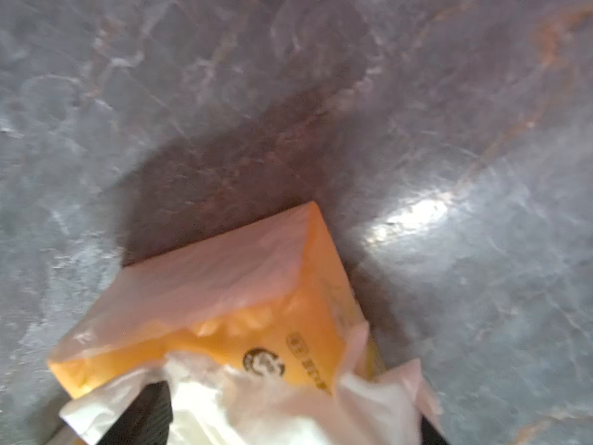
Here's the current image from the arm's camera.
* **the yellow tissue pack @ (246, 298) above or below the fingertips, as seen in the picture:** above
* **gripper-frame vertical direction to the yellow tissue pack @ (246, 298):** up
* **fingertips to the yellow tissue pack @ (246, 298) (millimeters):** 29
